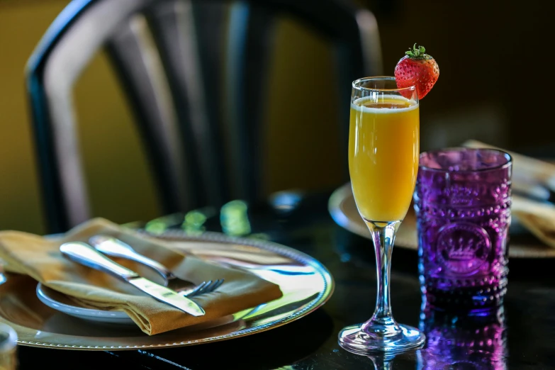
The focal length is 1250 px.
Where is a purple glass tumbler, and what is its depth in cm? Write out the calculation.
Pixel: (463, 227)
Edges: (463, 148), (463, 310)
Size in pixels = 310 - 148 = 162 px
True size ≈ 13.7 cm
Distance = focal length × true size / size in pixels = 1250 × 13.7 / 162 = 105.7 cm
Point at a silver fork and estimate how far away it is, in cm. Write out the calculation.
Pixel: (158, 267)
Edges: (91, 237), (210, 291)
Size in pixels = √((210 - 91)² + (291 - 237)²) = 131 px
True size ≈ 11.5 cm
Distance = focal length × true size / size in pixels = 1250 × 11.5 / 131 = 109.7 cm
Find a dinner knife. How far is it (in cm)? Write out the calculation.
Pixel: (127, 276)
Edges: (62, 244), (204, 312)
Size in pixels = √((204 - 62)² + (312 - 244)²) = 157 px
True size ≈ 13.3 cm
Distance = focal length × true size / size in pixels = 1250 × 13.3 / 157 = 105.9 cm
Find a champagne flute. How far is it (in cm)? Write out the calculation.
Pixel: (383, 195)
Edges: (381, 351), (383, 76)
Size in pixels = √((383 - 381)² + (351 - 76)²) = 275 px
True size ≈ 21.7 cm
Distance = focal length × true size / size in pixels = 1250 × 21.7 / 275 = 98.6 cm
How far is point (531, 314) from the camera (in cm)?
102.9
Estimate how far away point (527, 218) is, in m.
1.158
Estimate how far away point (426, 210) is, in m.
1.073
